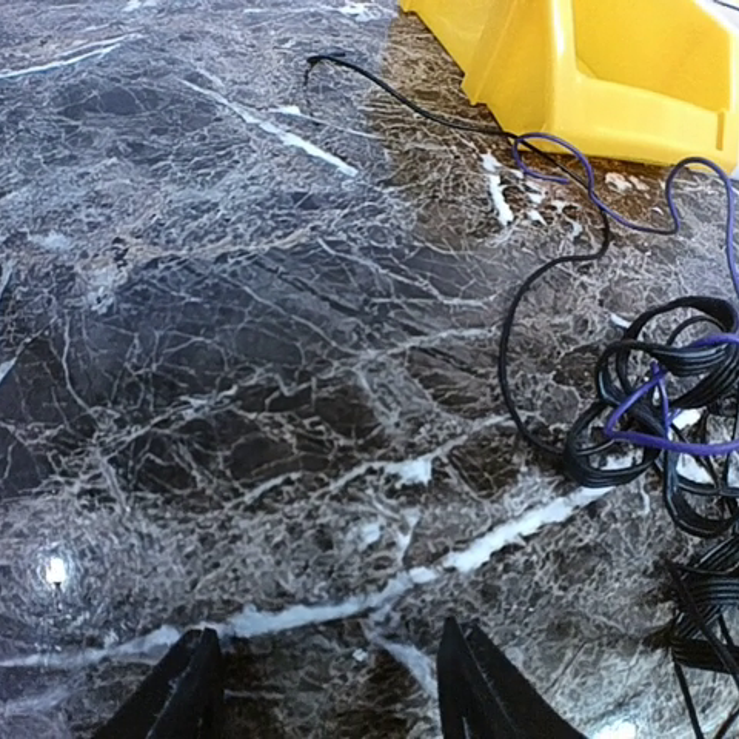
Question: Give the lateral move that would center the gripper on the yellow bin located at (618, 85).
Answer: The TCP must translate sideways to align with the yellow bin, by 4 in right.

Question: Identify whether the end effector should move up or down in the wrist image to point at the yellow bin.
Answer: In the wrist camera image, pointing straight at the yellow bin requires the gripper to move up.

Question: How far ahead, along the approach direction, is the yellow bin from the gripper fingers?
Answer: Ignoring sideways offset, the yellow bin is ahead of the fingertips along the gripper's pointing direction by 5 in.

